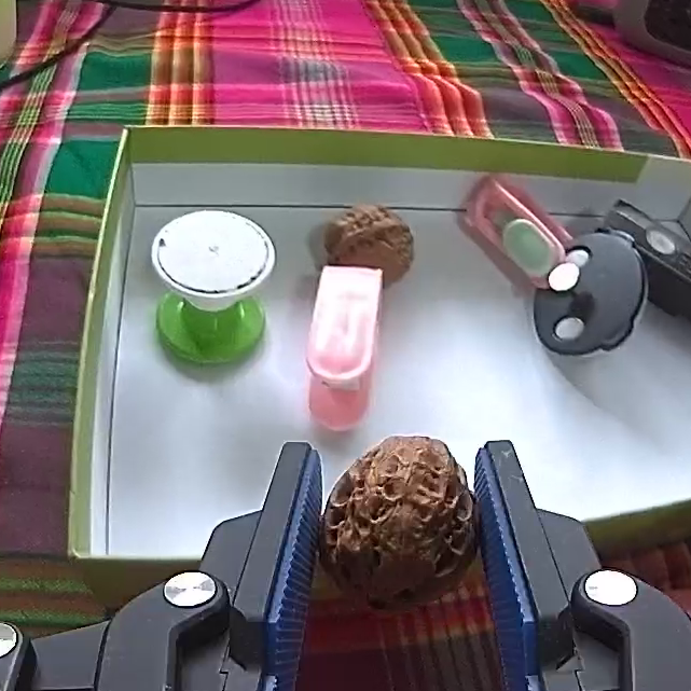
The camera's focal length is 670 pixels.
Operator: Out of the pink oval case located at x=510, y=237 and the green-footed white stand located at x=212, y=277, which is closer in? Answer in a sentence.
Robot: Between the green-footed white stand located at x=212, y=277 and the pink oval case located at x=510, y=237, the nearer to the camera turns out to be the green-footed white stand.
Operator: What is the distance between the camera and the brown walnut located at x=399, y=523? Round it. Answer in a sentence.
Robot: From the viewpoint of this photo, the brown walnut located at x=399, y=523 is 10cm away.
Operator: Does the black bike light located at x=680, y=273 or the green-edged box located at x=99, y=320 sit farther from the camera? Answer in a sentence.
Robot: Of the black bike light located at x=680, y=273 and the green-edged box located at x=99, y=320, the one farther from the camera is the black bike light.
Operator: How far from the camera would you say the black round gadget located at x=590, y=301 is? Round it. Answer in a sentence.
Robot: The black round gadget located at x=590, y=301 has a depth from the camera of 21cm.
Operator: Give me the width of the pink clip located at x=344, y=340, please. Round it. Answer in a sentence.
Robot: A grasp on the pink clip located at x=344, y=340 requires a jaw opening of about 2cm.
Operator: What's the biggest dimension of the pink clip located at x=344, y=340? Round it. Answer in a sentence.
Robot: End to end, the pink clip located at x=344, y=340 spans about 5cm.
